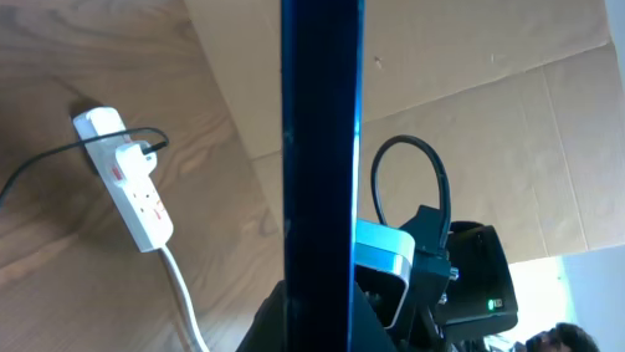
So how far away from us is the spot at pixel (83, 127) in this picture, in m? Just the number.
0.522
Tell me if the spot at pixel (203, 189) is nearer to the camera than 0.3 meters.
No.
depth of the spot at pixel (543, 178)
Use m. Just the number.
0.807
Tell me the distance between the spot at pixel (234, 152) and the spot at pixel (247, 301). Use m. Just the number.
0.327
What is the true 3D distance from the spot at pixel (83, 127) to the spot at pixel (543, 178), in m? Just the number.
0.819
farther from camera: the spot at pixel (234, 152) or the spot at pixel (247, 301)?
spot at pixel (234, 152)
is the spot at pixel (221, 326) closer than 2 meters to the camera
Yes.
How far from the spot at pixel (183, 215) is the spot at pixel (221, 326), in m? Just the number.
0.200
